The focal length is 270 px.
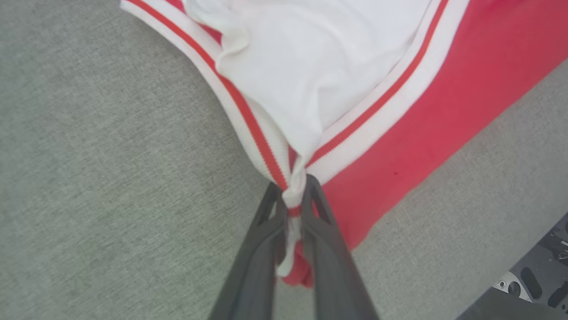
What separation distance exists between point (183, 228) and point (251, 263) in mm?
90

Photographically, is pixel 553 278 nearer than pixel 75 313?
No

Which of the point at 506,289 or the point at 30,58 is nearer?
the point at 30,58

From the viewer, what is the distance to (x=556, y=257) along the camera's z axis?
435mm

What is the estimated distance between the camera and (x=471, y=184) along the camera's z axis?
169 mm

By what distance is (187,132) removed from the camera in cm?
14.8

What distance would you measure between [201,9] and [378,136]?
0.111m

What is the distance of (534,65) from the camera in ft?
0.542

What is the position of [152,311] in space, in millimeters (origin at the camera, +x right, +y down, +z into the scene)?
(-68, 79, 141)

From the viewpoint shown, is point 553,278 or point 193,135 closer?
point 193,135

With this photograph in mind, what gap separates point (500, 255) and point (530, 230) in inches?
1.30

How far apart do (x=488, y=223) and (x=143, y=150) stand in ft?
0.738

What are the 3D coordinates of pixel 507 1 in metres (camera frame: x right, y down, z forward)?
(0.149, -0.106, 0.161)

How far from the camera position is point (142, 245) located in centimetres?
14.2

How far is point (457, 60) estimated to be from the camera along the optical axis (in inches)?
6.18

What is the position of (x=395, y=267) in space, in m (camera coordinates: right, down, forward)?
(0.071, 0.068, 0.162)

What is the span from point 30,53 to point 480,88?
26.1cm

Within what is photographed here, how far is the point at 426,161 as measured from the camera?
158mm

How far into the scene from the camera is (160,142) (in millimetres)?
147

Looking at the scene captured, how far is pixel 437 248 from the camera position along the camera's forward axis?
0.548 feet

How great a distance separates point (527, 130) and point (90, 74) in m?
0.282
